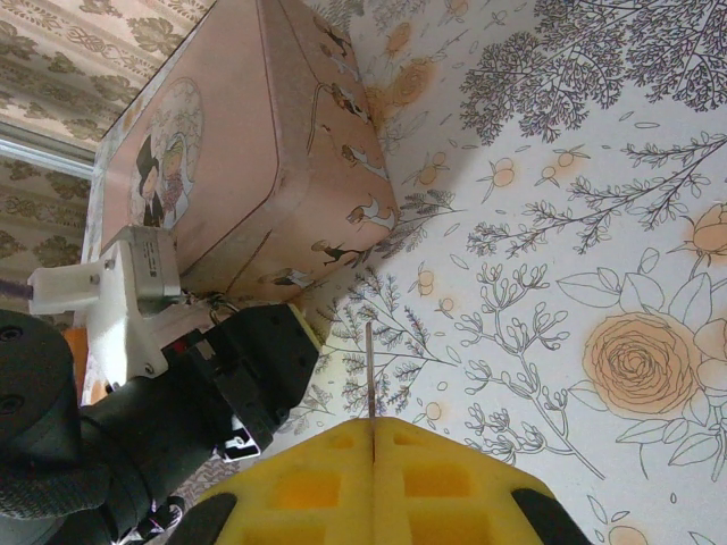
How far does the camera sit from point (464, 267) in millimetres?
229

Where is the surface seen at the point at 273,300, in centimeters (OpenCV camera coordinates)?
(-6.4, 1.9, 30.5)

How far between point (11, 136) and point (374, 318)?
793 mm

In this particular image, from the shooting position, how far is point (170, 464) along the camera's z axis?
0.643 feet

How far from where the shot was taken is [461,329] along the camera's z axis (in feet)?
0.73

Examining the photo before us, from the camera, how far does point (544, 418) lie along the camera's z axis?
0.19m

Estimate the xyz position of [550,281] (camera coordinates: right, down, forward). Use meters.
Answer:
(0.082, 0.004, 0.198)

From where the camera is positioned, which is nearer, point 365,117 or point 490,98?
point 490,98

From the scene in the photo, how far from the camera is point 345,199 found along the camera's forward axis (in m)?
0.23

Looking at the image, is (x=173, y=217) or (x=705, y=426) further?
(x=173, y=217)

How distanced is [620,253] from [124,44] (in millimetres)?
664

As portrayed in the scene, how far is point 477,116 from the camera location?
0.786 ft

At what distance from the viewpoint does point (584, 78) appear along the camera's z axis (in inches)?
7.98

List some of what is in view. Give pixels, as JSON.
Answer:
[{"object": "key", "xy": [370, 369]}]

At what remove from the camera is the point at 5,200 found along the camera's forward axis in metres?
0.73

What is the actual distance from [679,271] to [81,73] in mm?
764

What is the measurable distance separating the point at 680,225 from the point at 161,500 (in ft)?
0.80

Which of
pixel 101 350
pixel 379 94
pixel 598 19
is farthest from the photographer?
pixel 379 94
